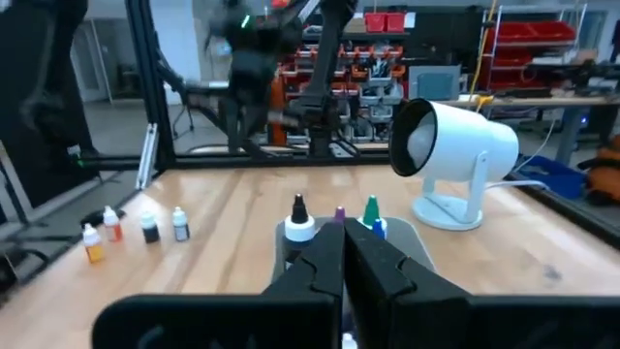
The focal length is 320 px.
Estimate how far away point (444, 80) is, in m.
2.109
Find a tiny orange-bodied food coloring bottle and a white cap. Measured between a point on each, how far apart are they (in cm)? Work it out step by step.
Tiny orange-bodied food coloring bottle: pixel (93, 243), depth ≈ 39.2 cm
White cap: pixel (147, 219), depth ≈ 43.0 cm
Difference across the image ≈ 5.6 cm
Depth difference = 43.0 - 39.2 = 3.8 cm
Straight-line distance = √(difference across the image² + depth difference²) = √(5.6² + 3.8²) = 6.8 cm
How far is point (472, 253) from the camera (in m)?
0.402
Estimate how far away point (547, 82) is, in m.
3.509
